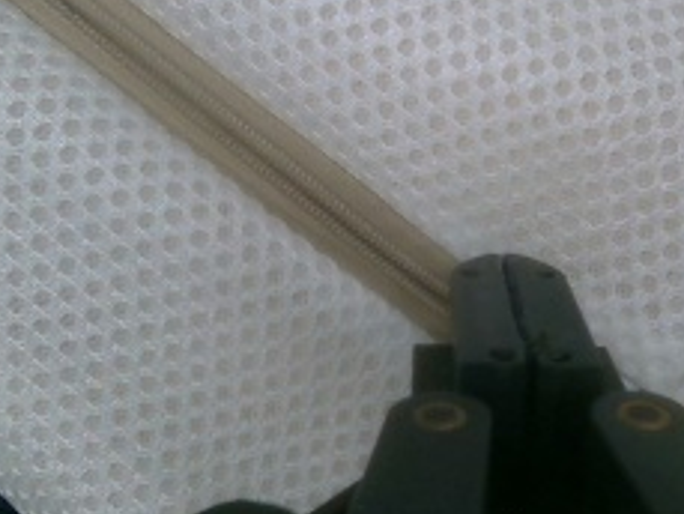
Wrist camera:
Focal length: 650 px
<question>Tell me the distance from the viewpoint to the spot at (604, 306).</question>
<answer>Around 8.6 cm.</answer>
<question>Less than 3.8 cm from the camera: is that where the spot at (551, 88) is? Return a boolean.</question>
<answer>False</answer>
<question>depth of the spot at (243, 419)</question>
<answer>About 9.5 cm from the camera.</answer>
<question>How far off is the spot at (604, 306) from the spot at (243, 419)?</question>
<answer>About 5.4 cm, straight-line.</answer>
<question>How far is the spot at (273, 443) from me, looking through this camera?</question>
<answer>9.4 cm from the camera.</answer>
